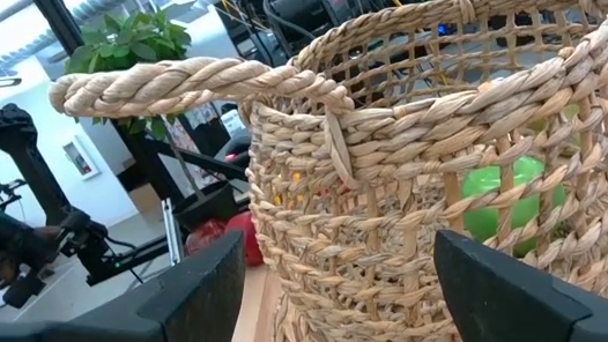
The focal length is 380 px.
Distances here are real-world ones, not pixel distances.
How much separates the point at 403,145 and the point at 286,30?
1.585 ft

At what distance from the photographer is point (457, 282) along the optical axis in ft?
0.302

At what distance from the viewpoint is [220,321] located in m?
0.082

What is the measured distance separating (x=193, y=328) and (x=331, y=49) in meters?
0.267

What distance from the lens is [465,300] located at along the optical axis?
3.46 inches

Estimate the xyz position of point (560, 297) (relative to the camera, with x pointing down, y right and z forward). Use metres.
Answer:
(0.022, 0.045, 0.065)

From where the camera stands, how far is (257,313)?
0.458 meters

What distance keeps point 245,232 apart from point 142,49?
1.037 feet

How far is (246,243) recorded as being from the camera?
22.37 inches

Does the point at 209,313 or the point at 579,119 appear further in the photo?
the point at 579,119

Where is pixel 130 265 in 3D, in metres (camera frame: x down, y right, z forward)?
(0.216, -0.398, 0.867)

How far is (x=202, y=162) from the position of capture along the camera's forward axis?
74.4cm

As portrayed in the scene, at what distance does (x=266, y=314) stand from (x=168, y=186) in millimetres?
434

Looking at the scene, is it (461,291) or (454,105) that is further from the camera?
(454,105)

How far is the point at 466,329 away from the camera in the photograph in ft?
0.288

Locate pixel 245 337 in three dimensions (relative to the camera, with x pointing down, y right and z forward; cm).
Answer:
(18.9, -6.6, 42.5)

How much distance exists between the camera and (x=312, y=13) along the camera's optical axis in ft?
1.913

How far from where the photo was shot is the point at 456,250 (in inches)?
3.64

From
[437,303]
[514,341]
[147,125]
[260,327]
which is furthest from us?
[147,125]

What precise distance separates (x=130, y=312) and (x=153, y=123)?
0.650 m

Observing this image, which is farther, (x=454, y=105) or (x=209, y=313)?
(x=454, y=105)

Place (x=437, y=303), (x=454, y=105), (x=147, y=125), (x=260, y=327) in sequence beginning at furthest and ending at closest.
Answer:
(x=147, y=125) > (x=260, y=327) > (x=437, y=303) > (x=454, y=105)

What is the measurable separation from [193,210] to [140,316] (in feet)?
2.037
